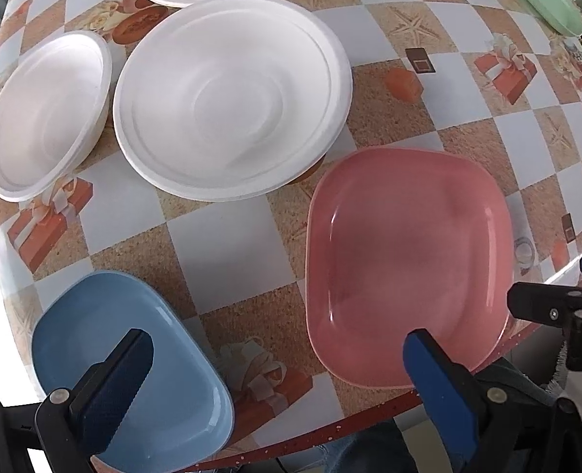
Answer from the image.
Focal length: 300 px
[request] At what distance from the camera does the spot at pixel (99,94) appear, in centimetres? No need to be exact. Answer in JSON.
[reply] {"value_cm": 14}
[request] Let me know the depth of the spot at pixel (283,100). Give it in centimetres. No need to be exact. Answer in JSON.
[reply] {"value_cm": 18}
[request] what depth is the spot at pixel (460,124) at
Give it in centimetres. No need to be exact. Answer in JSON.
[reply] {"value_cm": 19}
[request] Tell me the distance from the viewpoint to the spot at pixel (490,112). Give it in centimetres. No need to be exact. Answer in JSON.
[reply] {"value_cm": 19}
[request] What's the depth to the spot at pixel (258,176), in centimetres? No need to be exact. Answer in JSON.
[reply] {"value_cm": 14}
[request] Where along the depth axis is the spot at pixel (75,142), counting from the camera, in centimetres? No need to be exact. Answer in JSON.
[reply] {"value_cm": 13}
